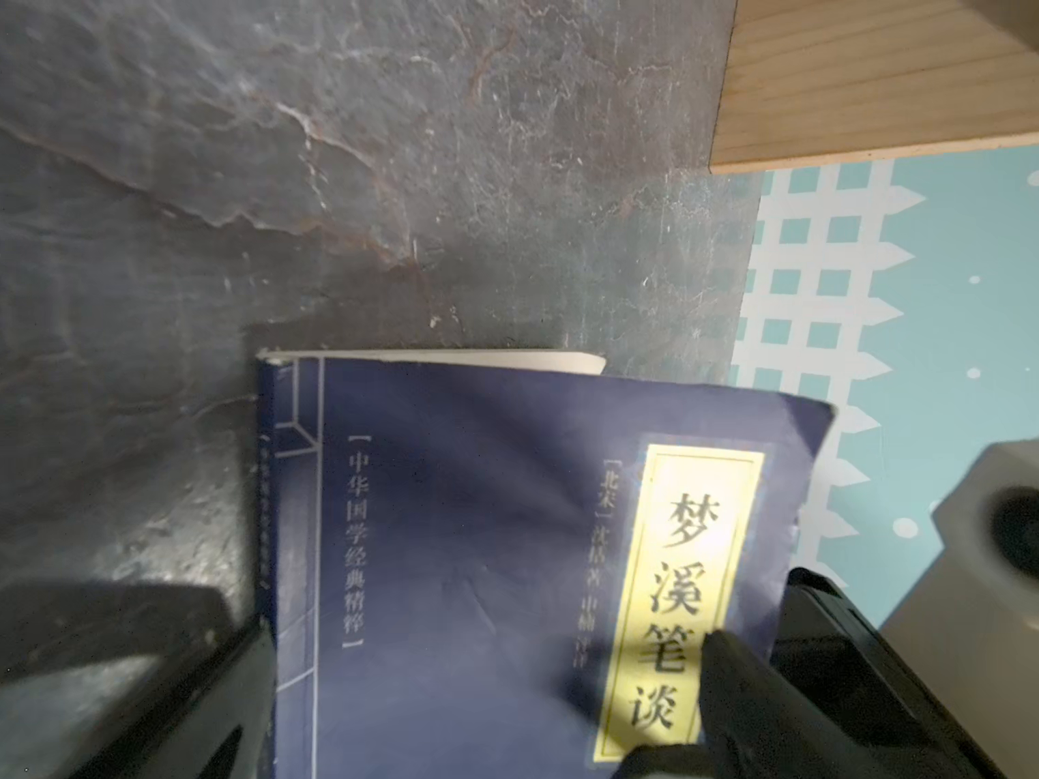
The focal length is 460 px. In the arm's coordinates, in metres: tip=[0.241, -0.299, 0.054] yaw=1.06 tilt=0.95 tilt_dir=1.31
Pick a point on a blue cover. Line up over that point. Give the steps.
Blue cover: pixel (435, 709)
Spot straight below the gripper: (403, 615)
Offset right in the picture ≈ 0.005 m
Offset up in the picture ≈ -0.027 m
Picture right, in the arm's axes = (cos(yaw), sin(yaw)) = (cos(1.06), sin(1.06)) = (0.489, 0.872)
Picture up, in the arm's axes = (-sin(yaw), cos(yaw)) = (-0.872, 0.489)
Move = offset right × picture right + offset up × picture up = 0.005 × (0.489, 0.872) + (-0.027) × (-0.872, 0.489) = (0.026, -0.009) m
New position = tip + move = (0.241, -0.299) + (0.026, -0.009) = (0.267, -0.308) m
Length of the move = √(0.026² + (-0.009)²) = 0.028 m
Lined up before the move (within 0.02 m)? 0.028 ≥ 0.02, so no
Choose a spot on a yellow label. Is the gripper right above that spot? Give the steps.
Yellow label: pixel (699, 484)
Spot straight below the gripper: (403, 615)
Offset right in the picture ≈ 0.054 m
Offset up in the picture ≈ 0.024 m
Picture right, in the arm's axes = (cos(yaw), sin(yaw)) = (cos(1.06), sin(1.06)) = (0.489, 0.872)
Picture up, in the arm's axes = (-sin(yaw), cos(yaw)) = (-0.872, 0.489)
Move = offset right × picture right + offset up × picture up = 0.054 × (0.489, 0.872) + 0.024 × (-0.872, 0.489) = (0.005, 0.059) m
New position = tip + move = (0.241, -0.299) + (0.005, 0.059) = (0.246, -0.240) m
Length of the move = √(0.005² + 0.059²) = 0.059 m
Lined up (within 0.02 m)? 0.059 ≥ 0.02, so no
